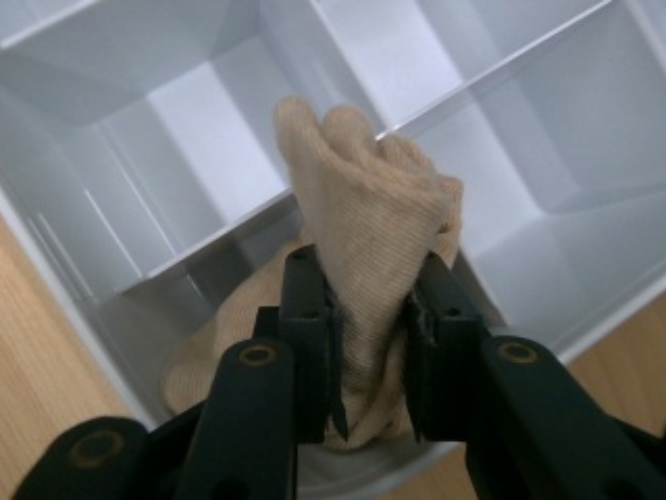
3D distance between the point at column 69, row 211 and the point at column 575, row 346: 12.0 cm
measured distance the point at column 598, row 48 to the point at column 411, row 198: 10.7 cm
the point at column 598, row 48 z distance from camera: 14.1 cm
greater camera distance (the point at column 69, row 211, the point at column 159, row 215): The point at column 159, row 215
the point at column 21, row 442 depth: 15.2 cm
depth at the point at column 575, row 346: 9.7 cm
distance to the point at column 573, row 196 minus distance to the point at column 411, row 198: 10.3 cm
